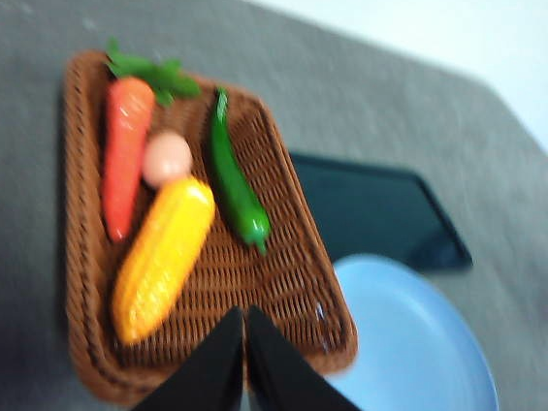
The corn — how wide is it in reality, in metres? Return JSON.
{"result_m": 0.043}
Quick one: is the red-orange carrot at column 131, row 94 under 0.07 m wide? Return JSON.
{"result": true}
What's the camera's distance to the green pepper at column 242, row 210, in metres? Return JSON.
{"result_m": 0.379}
